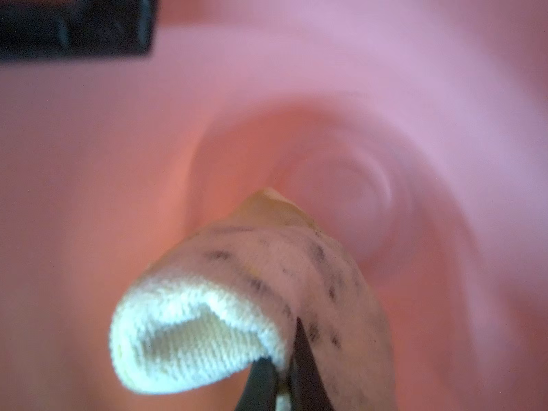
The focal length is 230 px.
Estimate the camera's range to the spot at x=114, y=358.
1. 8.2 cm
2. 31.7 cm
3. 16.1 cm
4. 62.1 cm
1
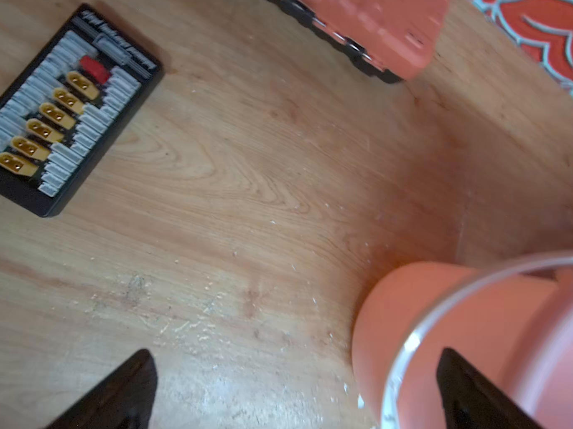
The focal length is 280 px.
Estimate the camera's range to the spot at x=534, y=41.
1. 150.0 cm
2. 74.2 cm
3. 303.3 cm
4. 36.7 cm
4
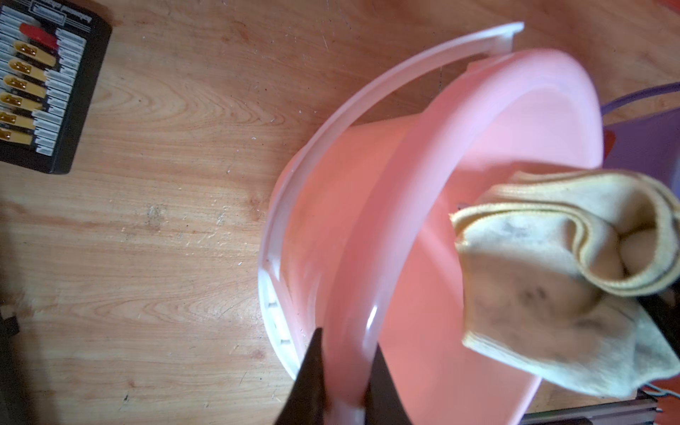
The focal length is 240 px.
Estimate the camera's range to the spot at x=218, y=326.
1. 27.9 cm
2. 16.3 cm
1
